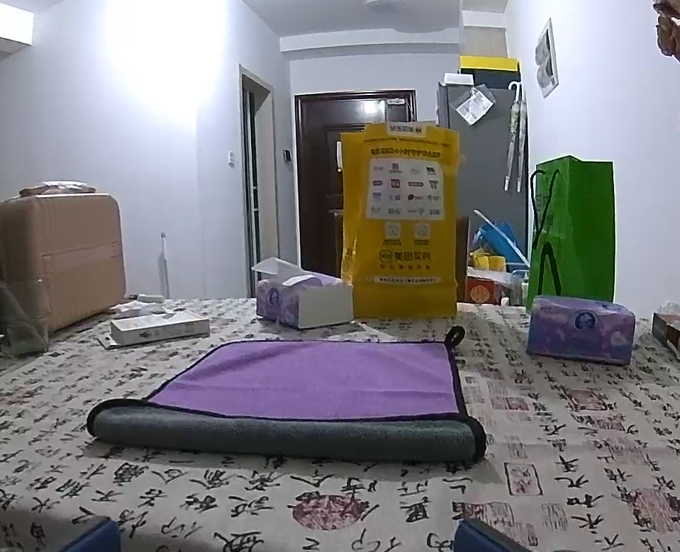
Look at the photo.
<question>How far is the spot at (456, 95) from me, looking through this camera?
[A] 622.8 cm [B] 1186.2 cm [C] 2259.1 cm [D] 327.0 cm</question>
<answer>D</answer>
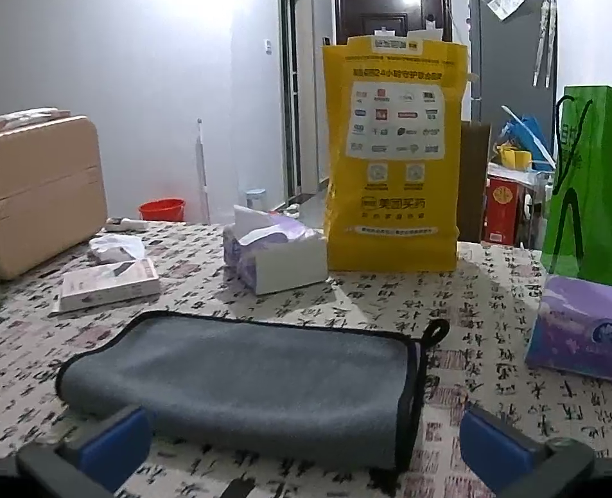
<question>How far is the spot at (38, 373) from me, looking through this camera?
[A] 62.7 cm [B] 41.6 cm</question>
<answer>B</answer>
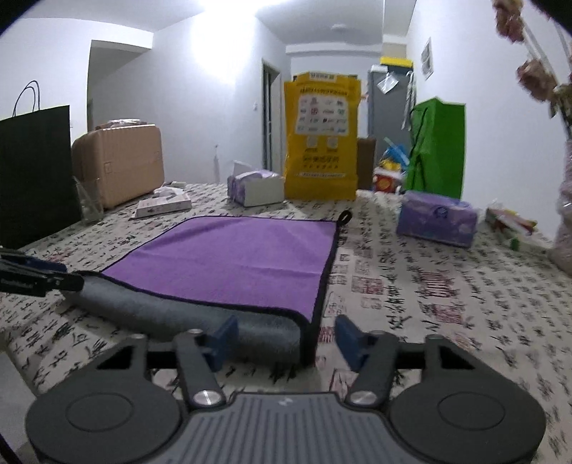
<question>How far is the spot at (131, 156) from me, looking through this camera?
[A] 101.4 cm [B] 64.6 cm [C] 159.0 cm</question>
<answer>B</answer>
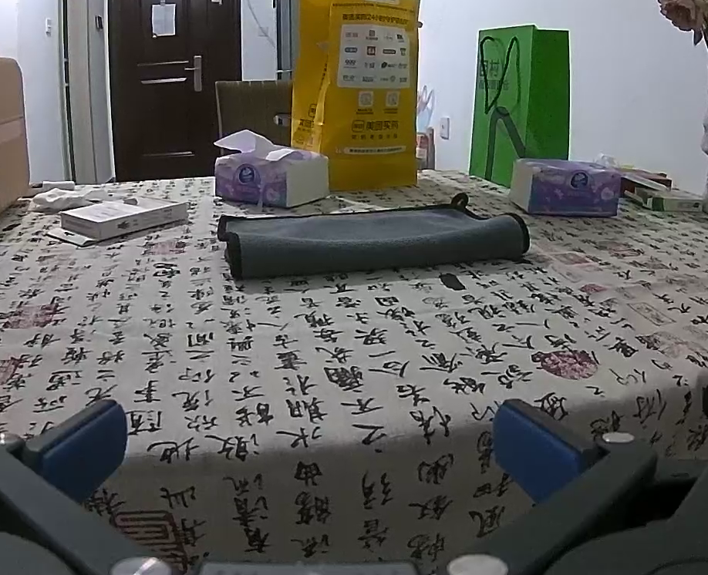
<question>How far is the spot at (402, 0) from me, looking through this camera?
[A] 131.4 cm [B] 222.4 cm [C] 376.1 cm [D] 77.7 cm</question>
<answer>D</answer>
